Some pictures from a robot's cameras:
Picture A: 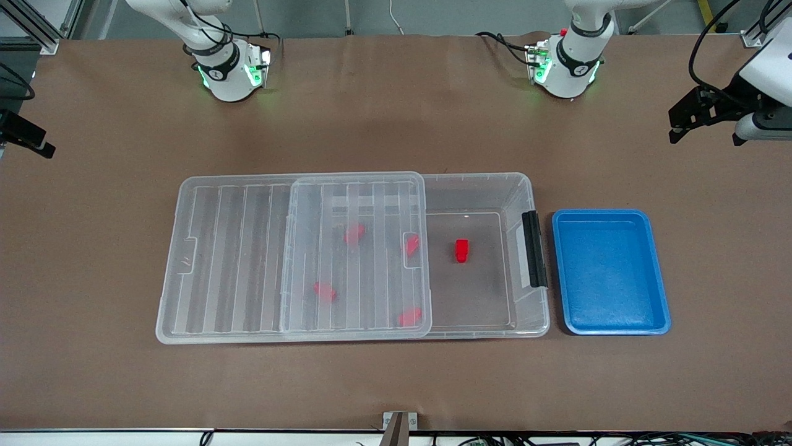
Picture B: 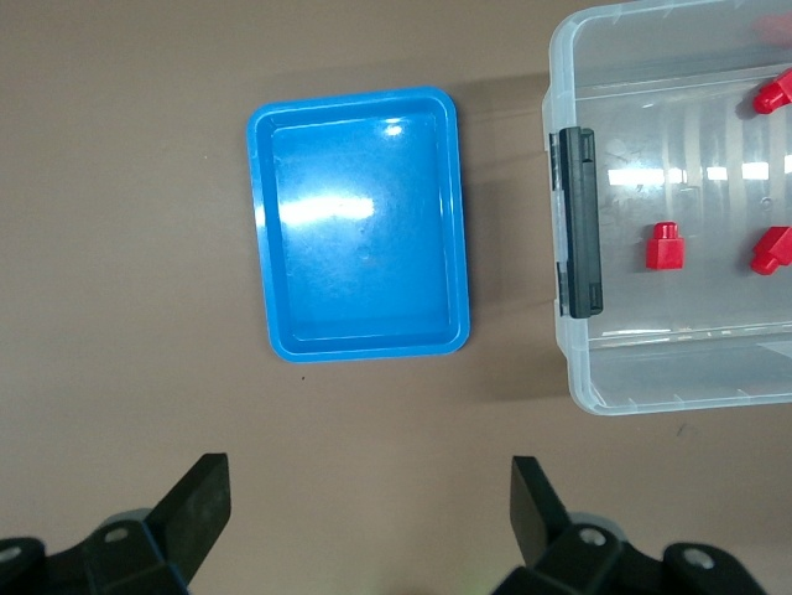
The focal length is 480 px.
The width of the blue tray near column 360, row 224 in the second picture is 26.6 cm.
